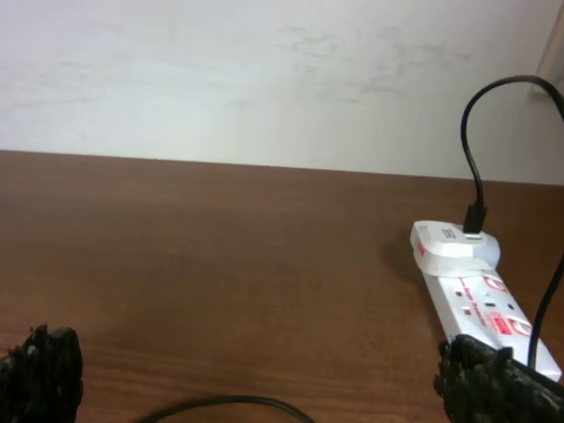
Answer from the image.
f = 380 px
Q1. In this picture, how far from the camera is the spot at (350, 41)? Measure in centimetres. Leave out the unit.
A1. 53.3

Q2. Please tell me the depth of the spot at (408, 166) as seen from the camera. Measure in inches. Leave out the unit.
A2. 24.4

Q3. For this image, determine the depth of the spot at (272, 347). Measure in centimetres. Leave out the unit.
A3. 30.7

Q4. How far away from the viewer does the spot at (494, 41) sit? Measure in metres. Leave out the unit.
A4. 0.526

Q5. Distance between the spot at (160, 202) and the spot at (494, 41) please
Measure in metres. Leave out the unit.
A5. 0.502

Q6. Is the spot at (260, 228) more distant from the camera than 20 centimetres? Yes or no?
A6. Yes.

